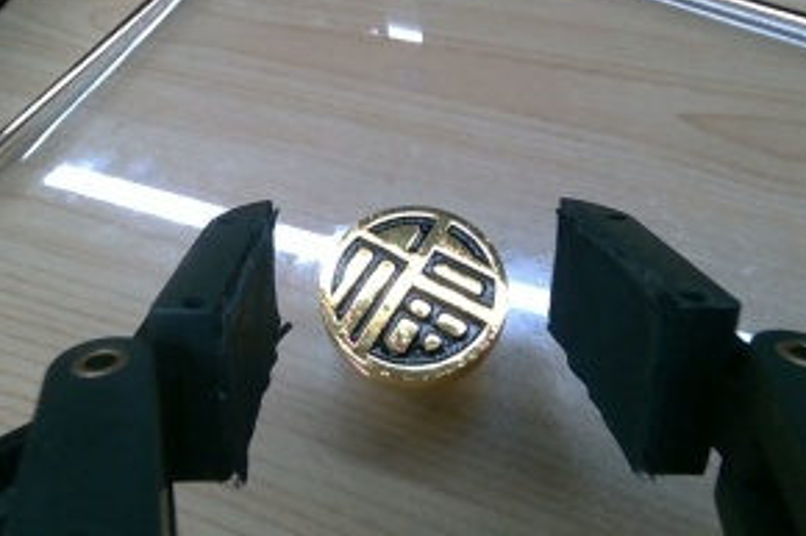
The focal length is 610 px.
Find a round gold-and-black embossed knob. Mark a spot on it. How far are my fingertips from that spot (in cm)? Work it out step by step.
Where the fingertips would meet: at (413, 237), depth ≈ 11.2 cm
Round gold-and-black embossed knob: at (412, 276), depth ≈ 8.9 cm
Ahead = object depth - fingertip depth = 8.9 - 11.2 = -2.3 cm
Right of the fingertips ≈ -0.2 cm
Down from the fingertips ≈ 0.4 cm
Distance = √(ahead² + right² + down²) = √((-2.3)² + (-0.2)² + 0.4²) = 2.3 cm
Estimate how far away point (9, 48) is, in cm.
19.3
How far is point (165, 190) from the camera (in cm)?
15.8
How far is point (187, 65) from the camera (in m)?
0.181
